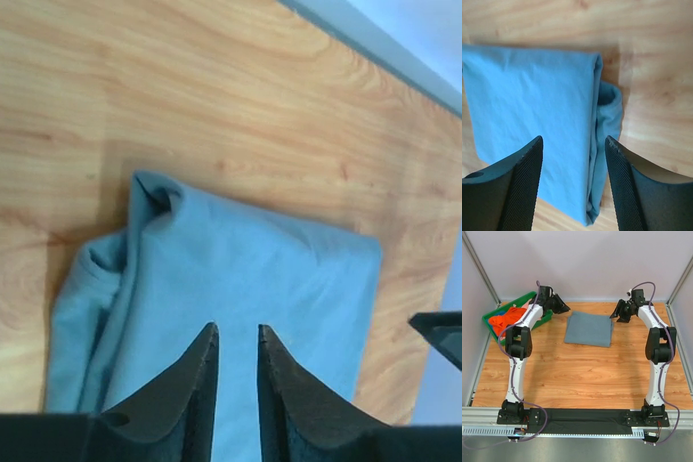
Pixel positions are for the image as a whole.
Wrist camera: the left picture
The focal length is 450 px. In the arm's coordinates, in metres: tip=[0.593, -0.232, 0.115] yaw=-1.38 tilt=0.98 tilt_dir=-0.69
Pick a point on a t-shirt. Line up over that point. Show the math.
T-shirt: pixel (245, 284)
Where the gripper would land: (109, 288)
Error right in the picture: about 0.083 m
Error up in the picture: about -0.016 m
Picture right, in the arm's axes = (cos(yaw), sin(yaw)) = (cos(-1.38), sin(-1.38)) = (0.190, -0.982)
Picture up, in the arm's axes = (-sin(yaw), cos(yaw)) = (0.982, 0.190)
Move = error right * picture right + error up * picture up = 0.083 * (0.190, -0.982) + (-0.016) * (0.982, 0.190) = (0.000, -0.085) m
New position = tip + move = (0.593, -0.232) + (0.000, -0.085) = (0.593, -0.317) m
Distance to move = sqrt(0.000^2 + (-0.085)^2) = 0.085 m
Lined up before the move (within 0.02 m)? 0.085 >= 0.02, so no
